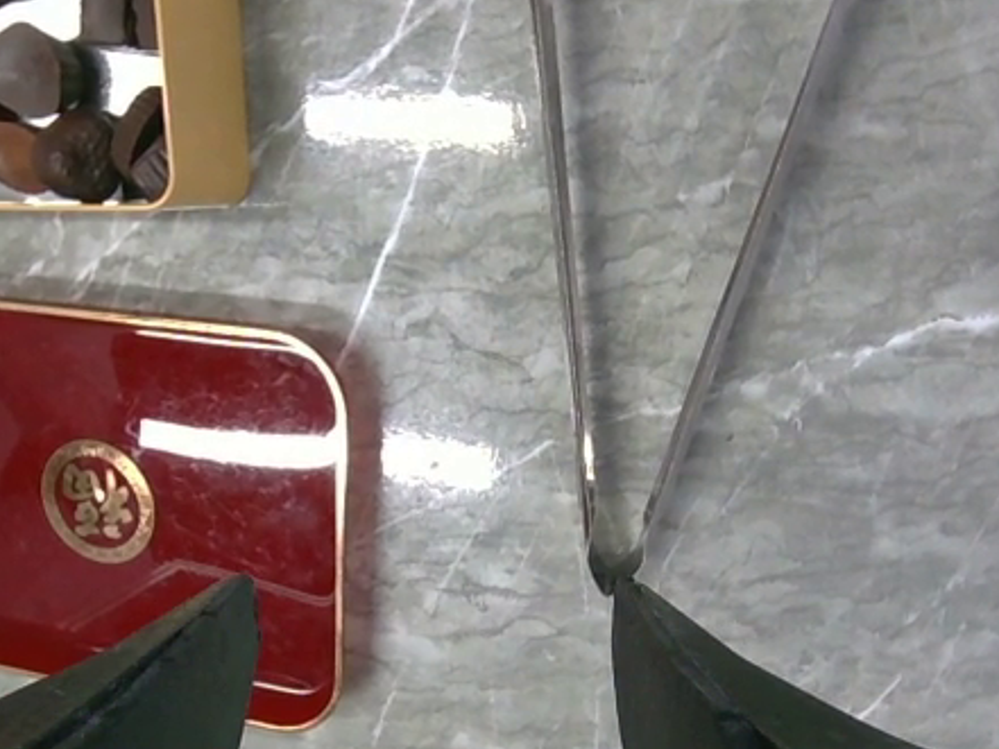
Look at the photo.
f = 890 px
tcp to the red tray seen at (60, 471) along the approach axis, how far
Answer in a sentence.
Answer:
The forward offset of the red tray seen at (60, 471) from the gripper's fingertips along the tool axis is 6.6 inches.
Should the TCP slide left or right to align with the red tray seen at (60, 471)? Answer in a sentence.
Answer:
The red tray seen at (60, 471) lies to the gripper's left.
